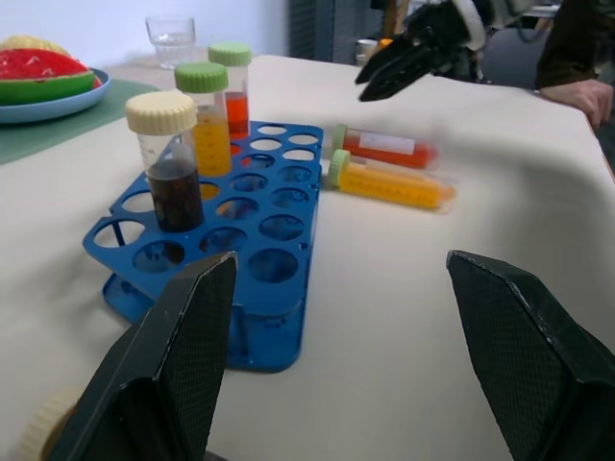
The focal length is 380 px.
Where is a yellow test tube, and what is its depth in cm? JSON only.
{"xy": [417, 191], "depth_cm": 33.4}
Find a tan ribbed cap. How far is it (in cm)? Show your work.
Position in the image: (159, 112)
Edge pixels: (126, 113), (195, 113)
Apparent size = 195 - 126 = 69 px
Actual size ≈ 3.4 cm
Distance from the camera = focal length * actual size / apparent size = 380 * 3.4 / 69 = 18.7 cm
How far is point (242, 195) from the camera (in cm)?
26.8
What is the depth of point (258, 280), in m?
0.207
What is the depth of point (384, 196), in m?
0.345
